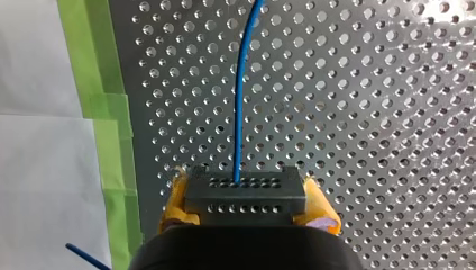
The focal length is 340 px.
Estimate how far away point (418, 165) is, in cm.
33.3
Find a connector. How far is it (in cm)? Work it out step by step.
Location: (246, 191)
Opposite edges: (185, 194), (304, 196)
Size in the image = √((304 − 185)² + (196 − 194)²) = 119 px
Actual size ≈ 4.0 cm
Distance = focal length × actual size ÷ size in the image = 340 × 4.0 ÷ 119 = 11.4 cm
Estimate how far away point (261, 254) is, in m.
0.07
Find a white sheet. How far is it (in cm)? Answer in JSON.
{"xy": [39, 140], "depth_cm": 37.5}
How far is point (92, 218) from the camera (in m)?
0.40
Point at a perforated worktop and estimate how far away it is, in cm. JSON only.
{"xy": [365, 113], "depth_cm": 32.1}
